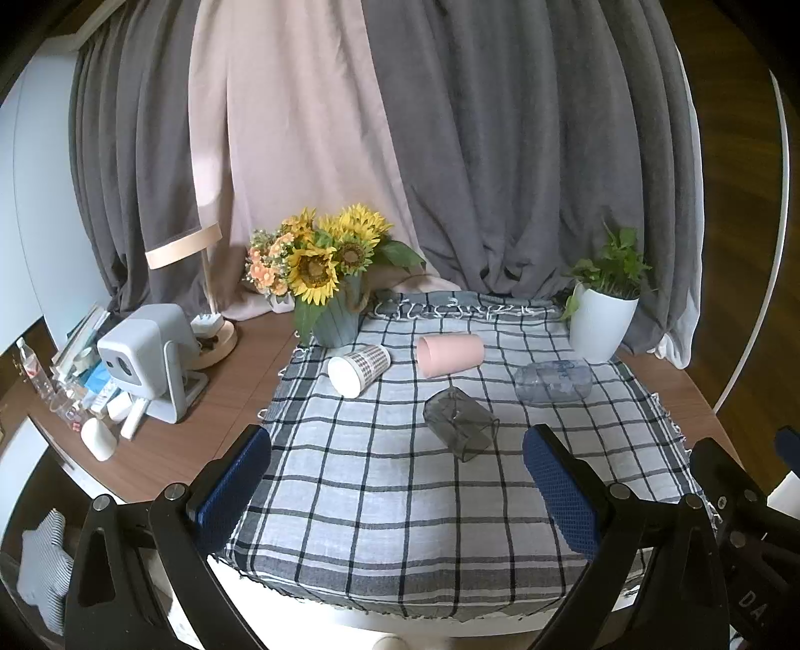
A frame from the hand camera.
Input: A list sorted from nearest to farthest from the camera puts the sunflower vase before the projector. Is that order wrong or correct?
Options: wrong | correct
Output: wrong
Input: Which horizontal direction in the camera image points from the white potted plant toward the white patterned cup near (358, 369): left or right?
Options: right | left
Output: left
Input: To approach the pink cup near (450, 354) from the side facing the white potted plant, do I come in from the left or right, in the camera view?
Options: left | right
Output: right
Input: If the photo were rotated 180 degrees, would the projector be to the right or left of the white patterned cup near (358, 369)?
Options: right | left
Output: right
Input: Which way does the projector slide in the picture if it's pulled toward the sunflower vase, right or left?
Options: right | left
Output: right
